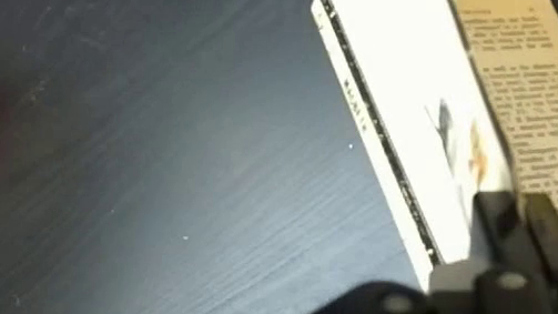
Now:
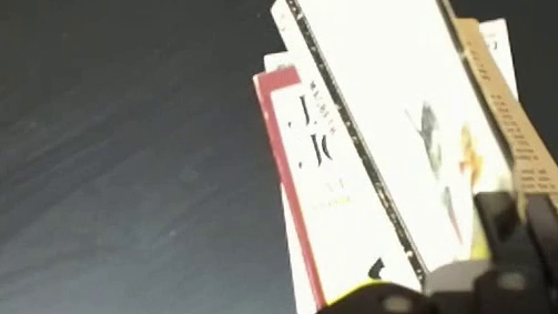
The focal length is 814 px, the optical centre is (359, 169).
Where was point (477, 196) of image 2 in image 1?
moved
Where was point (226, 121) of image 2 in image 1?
out of view
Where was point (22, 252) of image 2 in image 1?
out of view
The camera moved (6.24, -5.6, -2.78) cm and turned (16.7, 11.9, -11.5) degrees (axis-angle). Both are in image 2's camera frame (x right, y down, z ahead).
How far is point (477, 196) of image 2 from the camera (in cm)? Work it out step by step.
Same point in image 1: it moved, so can't triangulate
Estimated depth: about 16.7 cm
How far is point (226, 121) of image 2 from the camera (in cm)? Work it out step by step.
Same point in image 1: out of view, so can't triangulate
Estimated depth: about 45.3 cm
